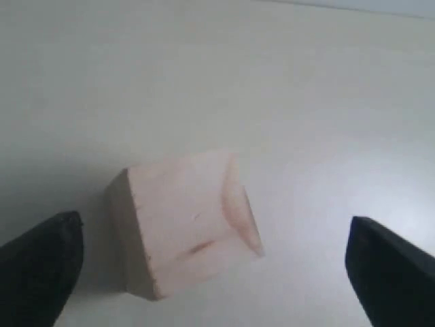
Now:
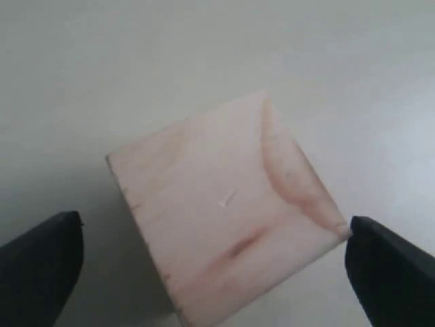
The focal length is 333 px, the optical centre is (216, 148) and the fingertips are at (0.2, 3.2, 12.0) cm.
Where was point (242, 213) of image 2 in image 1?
[203, 227]
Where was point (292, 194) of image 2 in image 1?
[234, 222]
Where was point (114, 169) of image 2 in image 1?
[130, 180]
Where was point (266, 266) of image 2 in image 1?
[210, 263]
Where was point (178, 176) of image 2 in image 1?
[169, 194]
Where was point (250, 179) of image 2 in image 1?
[211, 207]
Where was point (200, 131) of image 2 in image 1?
[187, 167]
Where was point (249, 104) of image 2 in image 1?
[220, 158]
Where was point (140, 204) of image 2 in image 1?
[141, 206]
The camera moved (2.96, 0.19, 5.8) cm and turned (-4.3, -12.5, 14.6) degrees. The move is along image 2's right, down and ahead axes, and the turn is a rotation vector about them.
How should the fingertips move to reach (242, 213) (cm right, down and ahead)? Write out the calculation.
In image 1: (203, 227)
Lens distortion: small
Corrected for the turn = (203, 227) rotated by (4.3, 12.5, -14.6) degrees = (293, 194)
Disparity in x = 293 - 242 = 51 px
Pixels from centre = 293 - 216 = 77 px
Depth = (focal length · move right - pixels from centre · move ahead) / disparity = (333 · 2.96 - 77 · 5.8) / 51 = (985.68 - 446.6) / 51 = 539.08 / 51 = 10.6 cm
Right of the camera = (x - centre x) · depth / focal length = (242 - 216) · 10.6 / 333 = 0.8 cm
Down from the camera = (y - centre y) · depth / focal length = (213 - 148) · 10.6 / 333 = 2.1 cm
Offset = (right, down, depth) - fingertips = (0.8, 2.1, 10.6) - (0.2, 3.2, 12.0) = (0.6, -1.1, -1.4) cm
Between the fingers? maybe
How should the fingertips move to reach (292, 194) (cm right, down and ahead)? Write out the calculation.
In image 1: (234, 222)
Lens distortion: small
Corrected for the turn = (234, 222) rotated by (4.3, 12.5, -14.6) degrees = (323, 182)
Disparity in x = 323 - 292 = 31 px
Pixels from centre = 323 - 216 = 107 px
Depth = (focal length · move right - pixels from centre · move ahead) / disparity = (333 · 2.96 - 107 · 5.8) / 31 = (985.68 - 620.6) / 31 = 365.08 / 31 = 11.8 cm
Right of the camera = (x - centre x) · depth / focal length = (292 - 216) · 11.8 / 333 = 2.7 cm
Down from the camera = (y - centre y) · depth / focal length = (194 - 148) · 11.8 / 333 = 1.6 cm
Offset = (right, down, depth) - fingertips = (2.7, 1.6, 11.8) - (0.2, 3.2, 12.0) = (2.5, -1.6, -0.2) cm
Between the fingers? maybe
